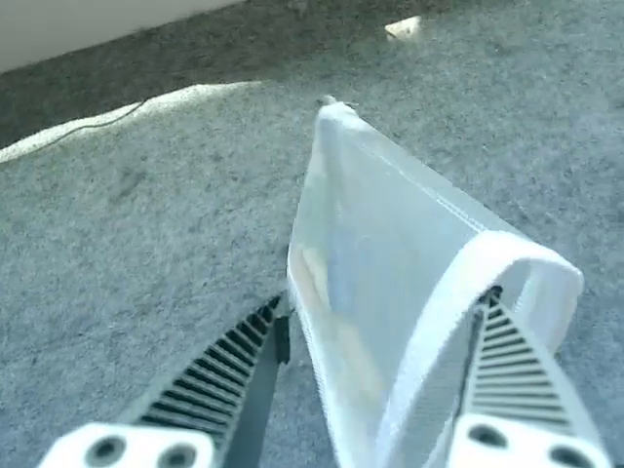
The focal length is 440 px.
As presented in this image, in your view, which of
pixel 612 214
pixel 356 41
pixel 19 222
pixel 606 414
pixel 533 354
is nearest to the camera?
pixel 533 354

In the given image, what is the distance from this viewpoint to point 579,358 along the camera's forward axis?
28.3cm

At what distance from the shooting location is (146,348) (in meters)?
0.313

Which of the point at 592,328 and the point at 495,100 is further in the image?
the point at 495,100

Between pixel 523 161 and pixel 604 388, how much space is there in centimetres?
17.0

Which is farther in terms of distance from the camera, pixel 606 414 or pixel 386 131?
pixel 386 131

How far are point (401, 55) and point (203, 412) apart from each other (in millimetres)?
389

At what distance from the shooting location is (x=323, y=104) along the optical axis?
388mm

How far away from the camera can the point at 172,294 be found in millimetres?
328

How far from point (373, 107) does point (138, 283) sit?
0.240 meters

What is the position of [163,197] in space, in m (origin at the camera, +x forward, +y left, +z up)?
(0.363, 0.121, 0.031)

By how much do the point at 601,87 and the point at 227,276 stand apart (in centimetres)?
34.5

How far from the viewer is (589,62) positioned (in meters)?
0.382

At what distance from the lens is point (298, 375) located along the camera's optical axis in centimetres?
29.5

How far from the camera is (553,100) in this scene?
0.368 m

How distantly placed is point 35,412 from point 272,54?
0.350 metres

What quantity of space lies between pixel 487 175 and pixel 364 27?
19.1cm

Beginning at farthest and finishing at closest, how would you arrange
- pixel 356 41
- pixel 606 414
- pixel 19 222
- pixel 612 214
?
pixel 356 41 > pixel 19 222 > pixel 612 214 > pixel 606 414

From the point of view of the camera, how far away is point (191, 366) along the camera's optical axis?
0.315 ft

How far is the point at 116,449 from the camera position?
0.072 m

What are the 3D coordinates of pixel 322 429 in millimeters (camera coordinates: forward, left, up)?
(280, -8, -124)

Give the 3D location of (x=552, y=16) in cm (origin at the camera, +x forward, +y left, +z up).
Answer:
(40.8, -22.4, 20.2)
